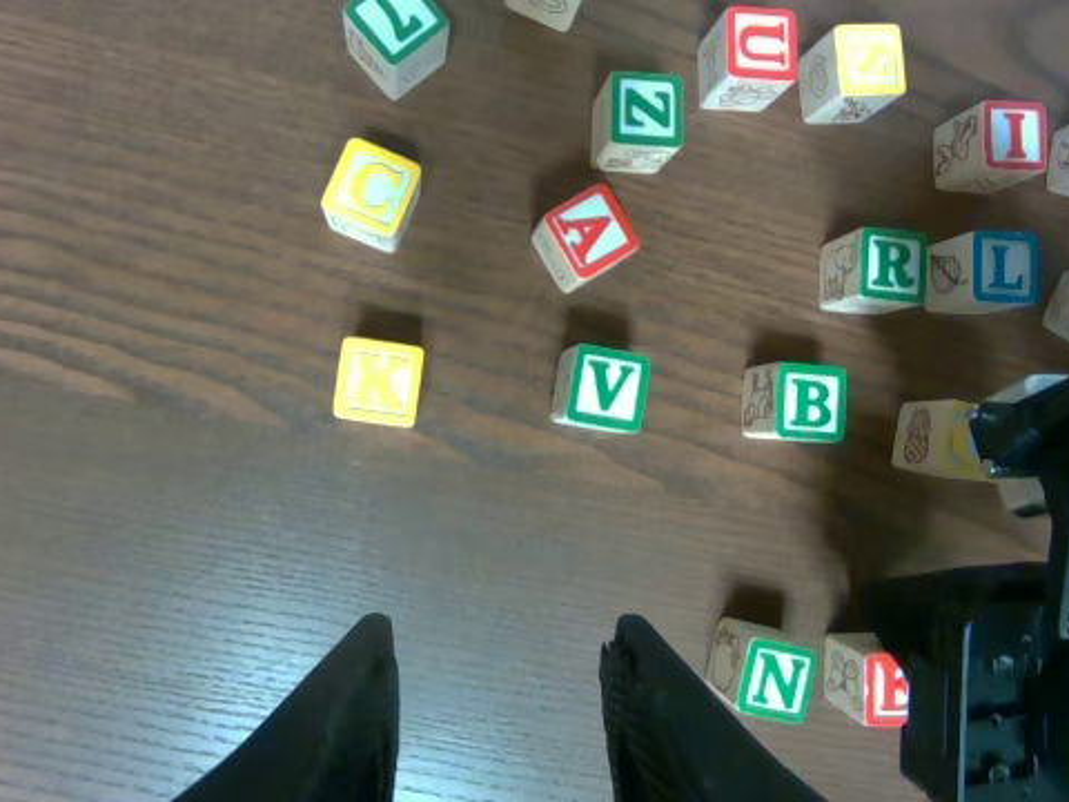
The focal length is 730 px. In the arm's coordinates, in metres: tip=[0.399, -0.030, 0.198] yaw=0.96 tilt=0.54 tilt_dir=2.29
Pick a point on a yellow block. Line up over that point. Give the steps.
Yellow block: pixel (869, 43)
Going straight down, the gripper lands at: (420, 517)
Offset right in the picture ≈ 0.180 m
Offset up in the picture ≈ 0.197 m
Picture right, in the arm's axes = (cos(yaw), sin(yaw)) = (cos(0.96), sin(0.96)) = (0.574, 0.819)
Picture up, in the arm's axes = (-sin(yaw), cos(yaw)) = (-0.819, 0.574)
Move = offset right · picture right + offset up · picture up = 0.180 · (0.574, 0.819) + 0.197 · (-0.819, 0.574) = (-0.058, 0.260) m
Goal = tip + move = (0.399, -0.030) + (-0.058, 0.260) = (0.341, 0.230) m
Distance to move = √((-0.058)² + 0.260²) = 0.266 m
Lined up already (within 0.02 m)? 0.266 ≥ 0.02, so no
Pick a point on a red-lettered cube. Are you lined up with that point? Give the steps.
Red-lettered cube: pixel (586, 241)
Going straight down, the gripper lands at: (420, 517)
Offset right in the picture ≈ 0.061 m
Offset up in the picture ≈ 0.107 m
Picture right, in the arm's axes = (cos(yaw), sin(yaw)) = (cos(0.96), sin(0.96)) = (0.574, 0.819)
Picture up, in the arm's axes = (-sin(yaw), cos(yaw)) = (-0.819, 0.574)
Move = offset right · picture right + offset up · picture up = 0.061 · (0.574, 0.819) + 0.107 · (-0.819, 0.574) = (-0.053, 0.111) m
Goal = tip + move = (0.399, -0.030) + (-0.053, 0.111) = (0.346, 0.081) m
Distance to move = √((-0.053)² + 0.111²) = 0.123 m
Lined up (within 0.02 m)? 0.123 ≥ 0.02, so no
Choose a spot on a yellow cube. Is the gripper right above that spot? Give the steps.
Yellow cube: pixel (379, 370)
Going straight down, the gripper lands at: (420, 517)
Offset right in the picture ≈ -0.017 m
Offset up in the picture ≈ 0.056 m
Picture right, in the arm's axes = (cos(yaw), sin(yaw)) = (cos(0.96), sin(0.96)) = (0.574, 0.819)
Picture up, in the arm's axes = (-sin(yaw), cos(yaw)) = (-0.819, 0.574)
Move = offset right · picture right + offset up · picture up = -0.017 · (0.574, 0.819) + 0.056 · (-0.819, 0.574) = (-0.056, 0.018) m
Goal = tip + move = (0.399, -0.030) + (-0.056, 0.018) = (0.343, -0.012) m
Distance to move = √((-0.056)² + 0.018²) = 0.059 m
Lined up (within 0.02 m)? 0.059 ≥ 0.02, so no
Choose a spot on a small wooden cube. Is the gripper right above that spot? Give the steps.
Small wooden cube: pixel (640, 125)
Going straight down, the gripper lands at: (420, 517)
Offset right in the picture ≈ 0.081 m
Offset up in the picture ≈ 0.154 m
Picture right, in the arm's axes = (cos(yaw), sin(yaw)) = (cos(0.96), sin(0.96)) = (0.574, 0.819)
Picture up, in the arm's axes = (-sin(yaw), cos(yaw)) = (-0.819, 0.574)
Move = offset right · picture right + offset up · picture up = 0.081 · (0.574, 0.819) + 0.154 · (-0.819, 0.574) = (-0.080, 0.155) m
Goal = tip + move = (0.399, -0.030) + (-0.080, 0.155) = (0.319, 0.125) m
Distance to move = √((-0.080)² + 0.155²) = 0.174 m
Lined up (within 0.02 m)? 0.174 ≥ 0.02, so no
